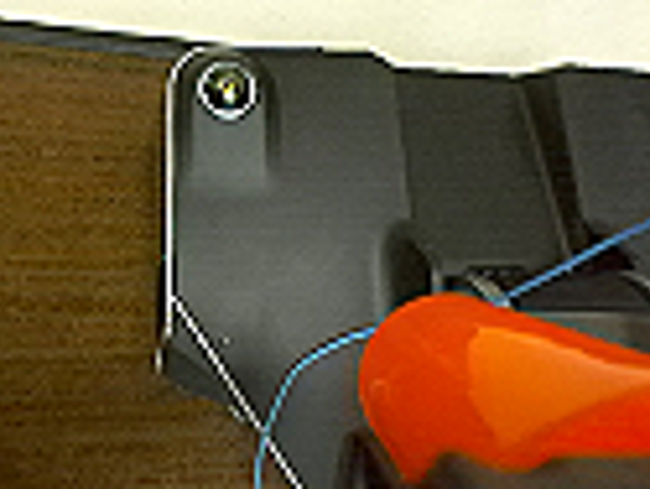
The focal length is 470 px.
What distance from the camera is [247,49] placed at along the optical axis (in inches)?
17.92

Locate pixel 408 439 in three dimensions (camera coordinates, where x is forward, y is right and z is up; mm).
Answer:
(146, 25, -60)

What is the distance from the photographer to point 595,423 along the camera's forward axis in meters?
0.109

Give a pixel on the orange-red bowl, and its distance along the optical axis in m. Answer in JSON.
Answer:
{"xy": [543, 392], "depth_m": 0.119}

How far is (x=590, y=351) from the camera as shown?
5.24 inches

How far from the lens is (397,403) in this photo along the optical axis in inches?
6.11

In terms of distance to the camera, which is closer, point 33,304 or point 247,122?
point 247,122

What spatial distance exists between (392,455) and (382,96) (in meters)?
0.398

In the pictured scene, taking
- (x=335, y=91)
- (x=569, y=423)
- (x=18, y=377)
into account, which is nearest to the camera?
(x=569, y=423)

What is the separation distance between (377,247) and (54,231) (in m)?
0.457

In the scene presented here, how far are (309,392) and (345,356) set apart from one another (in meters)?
0.044

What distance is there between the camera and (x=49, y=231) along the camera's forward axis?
623 millimetres

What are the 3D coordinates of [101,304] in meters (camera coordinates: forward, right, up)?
(0.630, -0.307, -0.082)

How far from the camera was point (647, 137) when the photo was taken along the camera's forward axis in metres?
0.552

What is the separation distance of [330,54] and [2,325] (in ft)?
1.761

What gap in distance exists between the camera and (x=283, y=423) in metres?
0.383

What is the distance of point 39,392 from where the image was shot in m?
0.600

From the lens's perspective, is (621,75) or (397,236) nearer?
(397,236)
